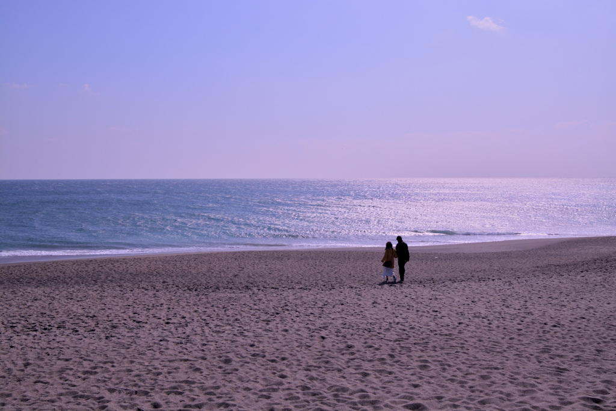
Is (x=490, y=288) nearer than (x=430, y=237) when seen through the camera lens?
Yes

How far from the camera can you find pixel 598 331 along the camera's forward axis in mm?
7793

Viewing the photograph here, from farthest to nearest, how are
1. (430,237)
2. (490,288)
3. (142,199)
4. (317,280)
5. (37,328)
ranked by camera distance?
(142,199)
(430,237)
(317,280)
(490,288)
(37,328)

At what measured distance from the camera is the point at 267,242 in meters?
29.1

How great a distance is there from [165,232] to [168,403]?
28.8 m

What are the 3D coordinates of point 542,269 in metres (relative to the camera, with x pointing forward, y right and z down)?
(15.72, 8.70, 2.37)

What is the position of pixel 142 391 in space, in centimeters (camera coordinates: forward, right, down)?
(577, -226, 253)

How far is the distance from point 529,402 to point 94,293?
35.6 feet

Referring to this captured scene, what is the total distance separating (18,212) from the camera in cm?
4316

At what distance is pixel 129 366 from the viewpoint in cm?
664

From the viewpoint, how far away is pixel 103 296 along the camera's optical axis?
11305 mm

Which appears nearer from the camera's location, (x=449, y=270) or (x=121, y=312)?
(x=121, y=312)

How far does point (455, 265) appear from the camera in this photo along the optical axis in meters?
17.5

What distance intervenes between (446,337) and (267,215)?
38.5 m

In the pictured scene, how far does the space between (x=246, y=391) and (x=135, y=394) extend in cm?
149

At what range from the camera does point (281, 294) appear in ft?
38.1

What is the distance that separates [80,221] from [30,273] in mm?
24157

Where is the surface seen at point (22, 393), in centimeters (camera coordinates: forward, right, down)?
(569, -384, 253)

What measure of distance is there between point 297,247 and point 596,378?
840 inches

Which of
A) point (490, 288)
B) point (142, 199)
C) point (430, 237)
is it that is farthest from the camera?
point (142, 199)

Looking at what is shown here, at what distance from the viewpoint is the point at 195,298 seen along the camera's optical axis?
11156 mm

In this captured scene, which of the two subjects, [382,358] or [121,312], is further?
[121,312]

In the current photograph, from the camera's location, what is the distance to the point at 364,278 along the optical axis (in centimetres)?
1480
